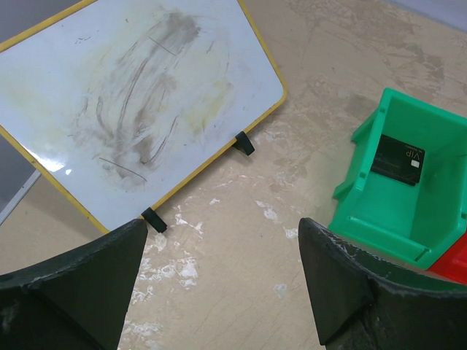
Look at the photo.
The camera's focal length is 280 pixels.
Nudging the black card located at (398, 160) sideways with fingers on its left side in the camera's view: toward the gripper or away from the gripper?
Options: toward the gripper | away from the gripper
away from the gripper
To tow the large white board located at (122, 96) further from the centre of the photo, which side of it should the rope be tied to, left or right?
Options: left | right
left
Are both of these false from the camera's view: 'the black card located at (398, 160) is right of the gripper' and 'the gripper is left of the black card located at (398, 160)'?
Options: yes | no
no
